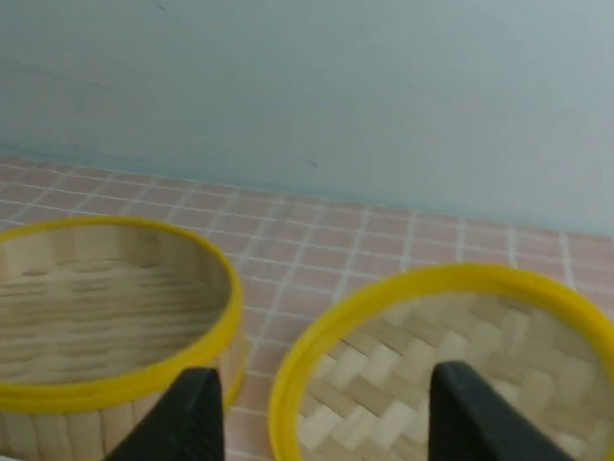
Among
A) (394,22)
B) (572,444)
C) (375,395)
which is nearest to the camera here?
(572,444)

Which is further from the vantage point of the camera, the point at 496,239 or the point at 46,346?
the point at 496,239

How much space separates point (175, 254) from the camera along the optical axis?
0.621 metres

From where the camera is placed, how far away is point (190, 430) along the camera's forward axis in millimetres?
94

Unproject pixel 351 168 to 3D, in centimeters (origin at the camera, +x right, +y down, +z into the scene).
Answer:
(4.7, -6.6, 81.1)

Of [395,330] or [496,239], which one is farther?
[496,239]

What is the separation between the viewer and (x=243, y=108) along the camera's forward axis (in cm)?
81.5

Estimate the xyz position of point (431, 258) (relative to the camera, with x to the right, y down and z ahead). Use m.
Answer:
(0.117, 0.026, 0.721)

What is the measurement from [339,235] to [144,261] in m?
0.210

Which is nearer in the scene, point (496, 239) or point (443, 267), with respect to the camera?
point (443, 267)

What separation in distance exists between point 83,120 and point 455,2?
440 millimetres

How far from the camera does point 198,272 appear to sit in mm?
604

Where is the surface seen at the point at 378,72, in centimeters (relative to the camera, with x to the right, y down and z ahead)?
(7.0, -15.5, 75.4)

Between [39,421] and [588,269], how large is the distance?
0.496 meters

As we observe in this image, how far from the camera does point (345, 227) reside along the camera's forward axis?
30.35 inches

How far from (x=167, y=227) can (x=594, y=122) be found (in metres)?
0.403

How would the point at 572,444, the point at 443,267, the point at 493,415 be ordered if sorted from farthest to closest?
1. the point at 443,267
2. the point at 572,444
3. the point at 493,415

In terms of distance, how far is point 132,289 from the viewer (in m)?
0.607

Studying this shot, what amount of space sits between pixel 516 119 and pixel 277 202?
0.845 feet

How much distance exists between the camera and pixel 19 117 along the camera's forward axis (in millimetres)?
906

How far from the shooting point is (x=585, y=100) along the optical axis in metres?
0.710

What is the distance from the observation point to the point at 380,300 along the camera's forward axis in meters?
0.560

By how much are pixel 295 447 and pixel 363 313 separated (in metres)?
0.115
